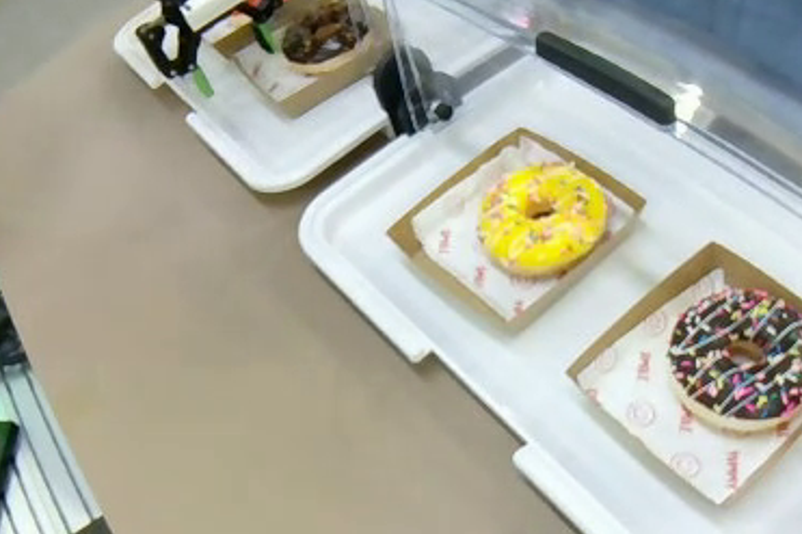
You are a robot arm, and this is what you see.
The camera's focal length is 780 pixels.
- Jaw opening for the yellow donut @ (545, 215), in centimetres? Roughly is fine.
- roughly 9 cm
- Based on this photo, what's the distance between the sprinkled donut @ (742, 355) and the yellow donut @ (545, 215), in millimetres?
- My estimate is 181 mm.
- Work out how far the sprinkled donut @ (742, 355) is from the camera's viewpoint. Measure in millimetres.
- 457 mm.
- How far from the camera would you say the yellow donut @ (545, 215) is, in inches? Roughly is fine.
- Roughly 22 in.
